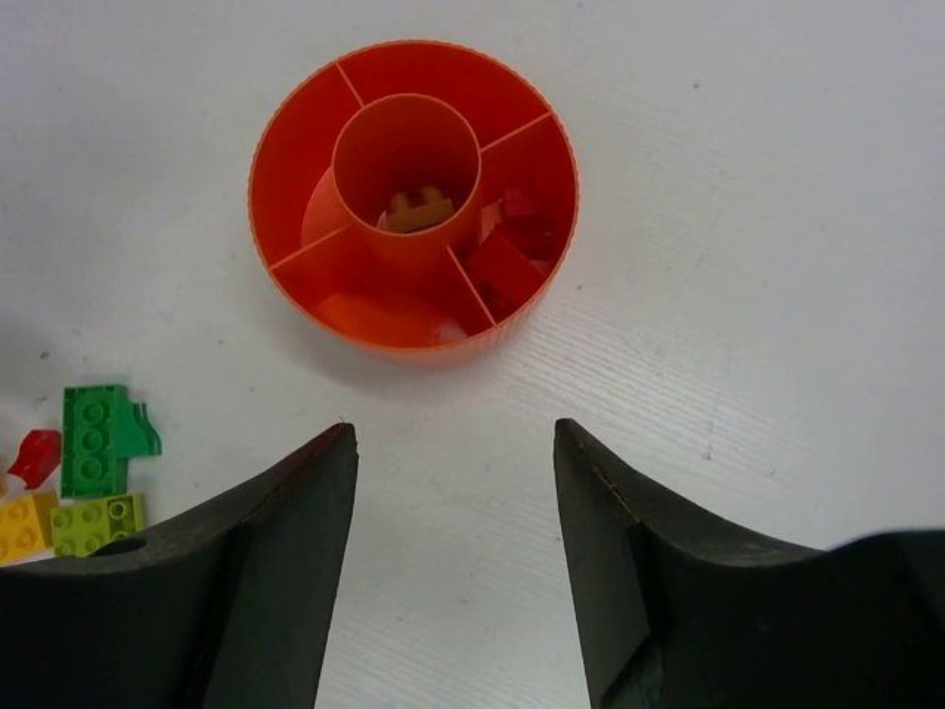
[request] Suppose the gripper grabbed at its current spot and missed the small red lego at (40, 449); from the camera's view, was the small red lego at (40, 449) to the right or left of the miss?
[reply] left
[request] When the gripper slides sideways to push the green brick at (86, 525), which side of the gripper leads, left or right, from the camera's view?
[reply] left
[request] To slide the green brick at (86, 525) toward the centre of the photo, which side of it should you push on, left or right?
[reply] left
